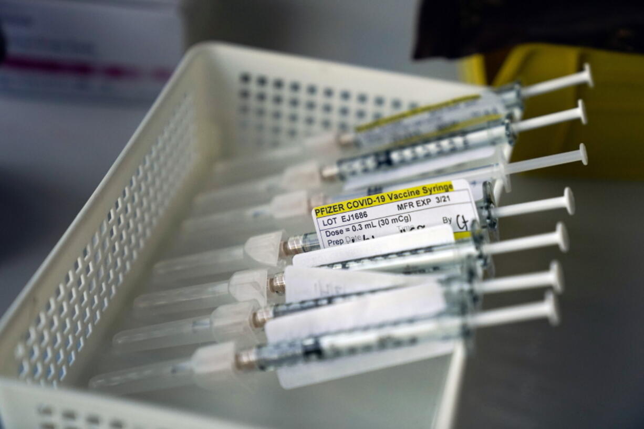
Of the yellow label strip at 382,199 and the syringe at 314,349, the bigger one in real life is the syringe.
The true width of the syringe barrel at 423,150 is 0.007 m.
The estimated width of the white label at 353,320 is 0.022 m.
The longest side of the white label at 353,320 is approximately 0.055 m.
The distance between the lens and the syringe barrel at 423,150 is 0.377 m.
